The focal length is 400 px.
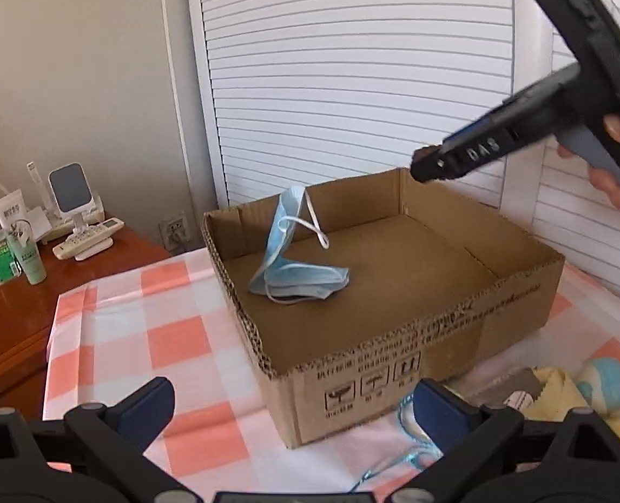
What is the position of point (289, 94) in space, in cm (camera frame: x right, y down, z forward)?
(-3.8, -31.2, 75.5)

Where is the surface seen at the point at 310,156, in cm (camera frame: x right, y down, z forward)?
(0.2, -19.1, 79.2)

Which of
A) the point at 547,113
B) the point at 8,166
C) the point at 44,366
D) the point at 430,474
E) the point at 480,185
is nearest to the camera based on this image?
the point at 430,474

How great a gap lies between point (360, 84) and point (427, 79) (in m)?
0.128

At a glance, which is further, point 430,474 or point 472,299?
point 472,299

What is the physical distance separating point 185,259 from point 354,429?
0.295 meters

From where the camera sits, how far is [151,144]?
0.922 meters

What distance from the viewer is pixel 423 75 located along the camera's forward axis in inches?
21.76

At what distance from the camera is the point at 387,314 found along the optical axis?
33.7cm

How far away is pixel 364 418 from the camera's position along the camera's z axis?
25.6 cm

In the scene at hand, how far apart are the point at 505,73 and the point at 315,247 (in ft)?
1.161

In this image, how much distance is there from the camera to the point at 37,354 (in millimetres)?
435

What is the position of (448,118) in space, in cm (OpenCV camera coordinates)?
(20.7, -20.2, 55.8)

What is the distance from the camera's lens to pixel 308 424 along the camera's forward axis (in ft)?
0.761

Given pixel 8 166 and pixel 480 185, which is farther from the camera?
pixel 8 166

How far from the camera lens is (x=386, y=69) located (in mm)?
591

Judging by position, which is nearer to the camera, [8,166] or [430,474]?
[430,474]

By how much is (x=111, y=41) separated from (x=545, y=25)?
0.845 meters

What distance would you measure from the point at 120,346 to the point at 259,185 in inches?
25.95

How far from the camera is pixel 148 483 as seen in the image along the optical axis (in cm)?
5.8

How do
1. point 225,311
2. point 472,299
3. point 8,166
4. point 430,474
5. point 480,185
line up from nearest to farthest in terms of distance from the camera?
point 430,474 → point 472,299 → point 225,311 → point 480,185 → point 8,166

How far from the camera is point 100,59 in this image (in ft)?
2.451

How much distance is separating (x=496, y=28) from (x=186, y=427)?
0.575 m
